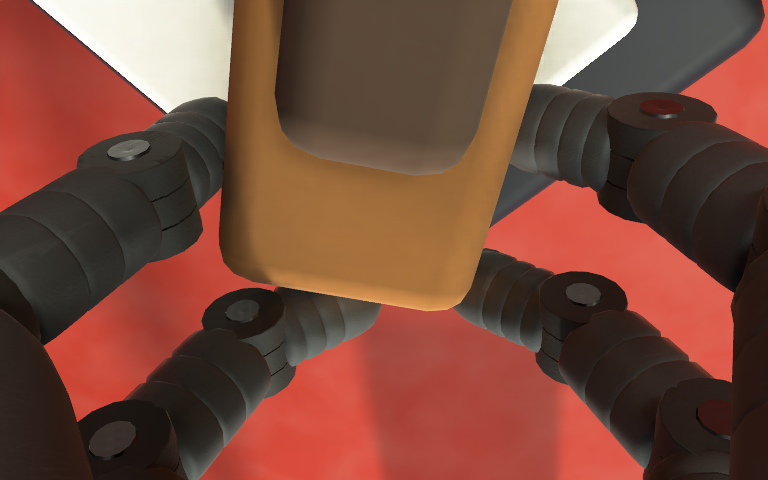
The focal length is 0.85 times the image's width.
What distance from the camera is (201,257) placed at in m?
0.37

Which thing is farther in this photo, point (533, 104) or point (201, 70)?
point (201, 70)

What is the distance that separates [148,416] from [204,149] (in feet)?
0.15

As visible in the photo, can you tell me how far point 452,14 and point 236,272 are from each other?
65 mm

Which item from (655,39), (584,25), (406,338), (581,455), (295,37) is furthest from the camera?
(581,455)

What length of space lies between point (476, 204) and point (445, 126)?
2.7 centimetres

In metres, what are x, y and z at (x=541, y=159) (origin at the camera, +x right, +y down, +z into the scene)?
(0.027, -0.014, 0.113)

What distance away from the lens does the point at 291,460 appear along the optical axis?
0.46m

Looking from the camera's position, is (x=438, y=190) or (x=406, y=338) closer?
(x=438, y=190)

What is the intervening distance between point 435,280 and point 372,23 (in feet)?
0.17

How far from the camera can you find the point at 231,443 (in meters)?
0.46

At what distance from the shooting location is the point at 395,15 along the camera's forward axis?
0.267 ft

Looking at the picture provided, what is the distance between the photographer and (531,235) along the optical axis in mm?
344

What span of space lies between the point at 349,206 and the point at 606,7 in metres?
0.07

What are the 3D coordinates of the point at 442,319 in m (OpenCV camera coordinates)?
(0.034, 0.046, 0.381)

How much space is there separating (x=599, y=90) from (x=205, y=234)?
24.2cm

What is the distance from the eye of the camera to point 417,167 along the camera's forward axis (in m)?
0.09

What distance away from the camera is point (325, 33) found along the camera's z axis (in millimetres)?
83

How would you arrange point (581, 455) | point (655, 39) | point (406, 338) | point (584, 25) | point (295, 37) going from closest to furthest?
point (295, 37)
point (584, 25)
point (655, 39)
point (406, 338)
point (581, 455)

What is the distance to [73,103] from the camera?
31.7 cm

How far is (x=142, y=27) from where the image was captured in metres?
0.14

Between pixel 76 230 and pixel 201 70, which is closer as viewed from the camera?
pixel 76 230

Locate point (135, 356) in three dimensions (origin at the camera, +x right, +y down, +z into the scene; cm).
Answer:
(-15.6, 7.3, 41.4)
